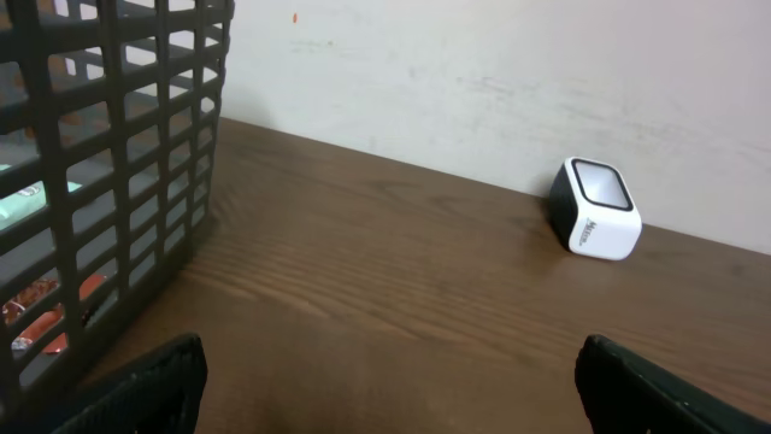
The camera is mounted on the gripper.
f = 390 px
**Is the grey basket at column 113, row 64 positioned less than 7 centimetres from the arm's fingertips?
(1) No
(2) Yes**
(1) No

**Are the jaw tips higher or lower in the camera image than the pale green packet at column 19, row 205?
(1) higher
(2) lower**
(2) lower

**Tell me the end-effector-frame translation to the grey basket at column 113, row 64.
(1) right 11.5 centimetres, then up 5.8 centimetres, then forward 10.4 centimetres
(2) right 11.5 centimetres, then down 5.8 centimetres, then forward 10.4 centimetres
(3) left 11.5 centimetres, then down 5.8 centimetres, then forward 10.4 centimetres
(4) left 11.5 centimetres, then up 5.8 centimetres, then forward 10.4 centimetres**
(4) left 11.5 centimetres, then up 5.8 centimetres, then forward 10.4 centimetres

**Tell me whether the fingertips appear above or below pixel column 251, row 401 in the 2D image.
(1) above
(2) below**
(1) above

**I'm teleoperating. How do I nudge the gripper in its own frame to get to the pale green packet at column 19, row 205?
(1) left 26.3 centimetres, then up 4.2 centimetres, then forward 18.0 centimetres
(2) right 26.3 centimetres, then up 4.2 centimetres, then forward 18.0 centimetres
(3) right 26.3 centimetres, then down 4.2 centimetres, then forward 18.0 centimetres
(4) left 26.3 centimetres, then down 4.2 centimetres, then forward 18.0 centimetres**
(4) left 26.3 centimetres, then down 4.2 centimetres, then forward 18.0 centimetres

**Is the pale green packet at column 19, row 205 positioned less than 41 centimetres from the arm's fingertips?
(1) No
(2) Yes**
(2) Yes

